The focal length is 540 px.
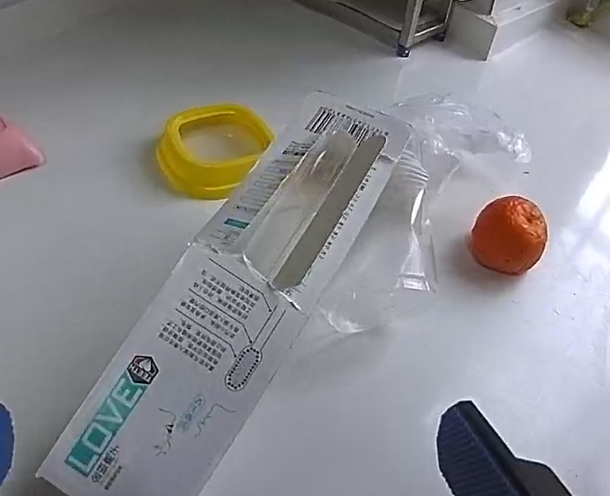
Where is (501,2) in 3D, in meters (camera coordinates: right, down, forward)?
(0.202, -0.240, 0.474)

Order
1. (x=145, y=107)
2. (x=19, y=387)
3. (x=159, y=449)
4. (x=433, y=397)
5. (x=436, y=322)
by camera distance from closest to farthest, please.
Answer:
(x=159, y=449)
(x=19, y=387)
(x=433, y=397)
(x=436, y=322)
(x=145, y=107)

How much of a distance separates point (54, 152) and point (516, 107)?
36.9 centimetres

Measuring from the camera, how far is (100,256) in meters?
0.260

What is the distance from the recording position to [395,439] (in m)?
0.221

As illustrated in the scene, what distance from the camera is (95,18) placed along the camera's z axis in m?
0.438

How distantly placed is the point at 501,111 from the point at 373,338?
0.267 metres

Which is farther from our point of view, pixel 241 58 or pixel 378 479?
pixel 241 58

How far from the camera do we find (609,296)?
0.301 metres

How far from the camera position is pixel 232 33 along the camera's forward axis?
0.445 m

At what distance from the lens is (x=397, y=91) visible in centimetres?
41.5

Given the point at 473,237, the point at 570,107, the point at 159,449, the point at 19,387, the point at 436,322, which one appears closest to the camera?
the point at 159,449

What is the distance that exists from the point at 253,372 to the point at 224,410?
1.8cm

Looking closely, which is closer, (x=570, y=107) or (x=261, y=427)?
(x=261, y=427)

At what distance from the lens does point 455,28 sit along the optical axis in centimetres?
49.1

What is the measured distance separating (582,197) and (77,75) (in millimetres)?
391

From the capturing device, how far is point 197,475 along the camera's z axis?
175 millimetres

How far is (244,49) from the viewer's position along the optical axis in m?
0.427

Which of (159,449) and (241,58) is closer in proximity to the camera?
(159,449)

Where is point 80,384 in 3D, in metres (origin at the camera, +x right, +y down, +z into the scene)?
(-0.095, 0.059, 0.212)

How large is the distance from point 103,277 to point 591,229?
0.315 m

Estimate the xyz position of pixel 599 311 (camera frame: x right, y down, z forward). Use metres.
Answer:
(0.180, 0.037, 0.291)

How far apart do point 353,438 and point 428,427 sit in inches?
1.40
